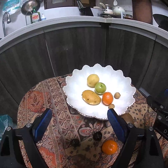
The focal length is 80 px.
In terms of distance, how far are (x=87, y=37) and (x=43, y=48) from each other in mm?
298

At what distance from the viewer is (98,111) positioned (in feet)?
0.885

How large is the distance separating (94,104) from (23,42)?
1.570 feet

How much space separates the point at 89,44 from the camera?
52.7 cm

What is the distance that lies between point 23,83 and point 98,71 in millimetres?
495

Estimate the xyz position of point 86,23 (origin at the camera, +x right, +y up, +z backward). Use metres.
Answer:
(0.021, 0.399, -0.411)

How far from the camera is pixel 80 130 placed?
226 mm

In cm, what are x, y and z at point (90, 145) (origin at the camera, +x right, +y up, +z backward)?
(2.2, -18.5, -18.6)

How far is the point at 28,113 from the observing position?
0.261 metres

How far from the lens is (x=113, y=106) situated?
0.264 metres

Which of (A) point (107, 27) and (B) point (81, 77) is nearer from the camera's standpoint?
(B) point (81, 77)

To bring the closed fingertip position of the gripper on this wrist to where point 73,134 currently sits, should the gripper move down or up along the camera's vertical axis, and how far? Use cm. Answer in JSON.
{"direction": "down", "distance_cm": 12.0}

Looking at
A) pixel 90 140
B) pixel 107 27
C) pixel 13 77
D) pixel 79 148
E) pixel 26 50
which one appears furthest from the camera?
pixel 107 27

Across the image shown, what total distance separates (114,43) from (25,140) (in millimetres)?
633

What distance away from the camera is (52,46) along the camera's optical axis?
41.4 centimetres

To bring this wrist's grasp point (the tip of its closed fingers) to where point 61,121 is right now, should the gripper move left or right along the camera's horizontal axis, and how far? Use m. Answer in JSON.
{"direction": "left", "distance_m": 0.073}

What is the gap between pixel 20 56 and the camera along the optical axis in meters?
0.332

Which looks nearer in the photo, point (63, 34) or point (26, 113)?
point (26, 113)

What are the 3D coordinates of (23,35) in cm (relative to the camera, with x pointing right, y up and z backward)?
(-31.8, 26.9, -27.7)

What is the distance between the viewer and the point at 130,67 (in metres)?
0.452

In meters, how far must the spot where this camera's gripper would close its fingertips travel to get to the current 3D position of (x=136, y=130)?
0.094

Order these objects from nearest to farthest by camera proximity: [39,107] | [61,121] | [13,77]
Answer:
1. [61,121]
2. [39,107]
3. [13,77]

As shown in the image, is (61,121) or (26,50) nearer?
(61,121)

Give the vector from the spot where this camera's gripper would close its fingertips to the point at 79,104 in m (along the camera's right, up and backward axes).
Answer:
(-0.009, -0.033, -0.149)

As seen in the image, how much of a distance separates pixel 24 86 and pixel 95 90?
48.7 centimetres

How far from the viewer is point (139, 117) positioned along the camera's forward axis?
0.237 metres

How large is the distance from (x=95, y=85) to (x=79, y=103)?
0.106 metres
